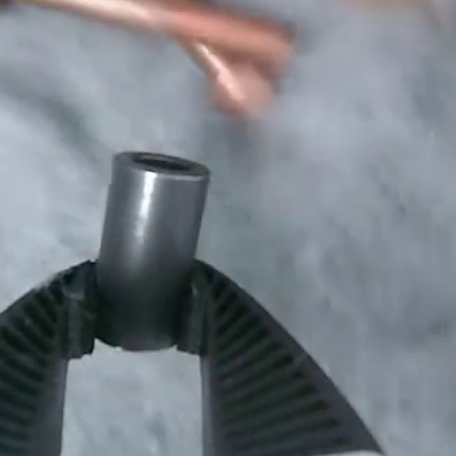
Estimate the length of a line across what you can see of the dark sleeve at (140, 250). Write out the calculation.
Actual size ≈ 1.9 cm
Endpoints: (100, 244), (194, 259)
Size in pixels = sqrt((194 - 100)^2 + (259 - 244)^2) = 95 px
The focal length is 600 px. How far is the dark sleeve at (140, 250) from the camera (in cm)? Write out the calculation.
Distance from the camera = focal length * actual size / size in pixels = 600 * 1.9 / 95 = 12.0 cm
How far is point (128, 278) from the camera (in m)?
0.116
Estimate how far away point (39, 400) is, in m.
0.091
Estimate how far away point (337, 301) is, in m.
0.164
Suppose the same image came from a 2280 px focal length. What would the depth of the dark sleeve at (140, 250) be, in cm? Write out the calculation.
Distance from the camera = focal length * actual size / size in pixels = 2280 * 1.9 / 95 = 45.6 cm
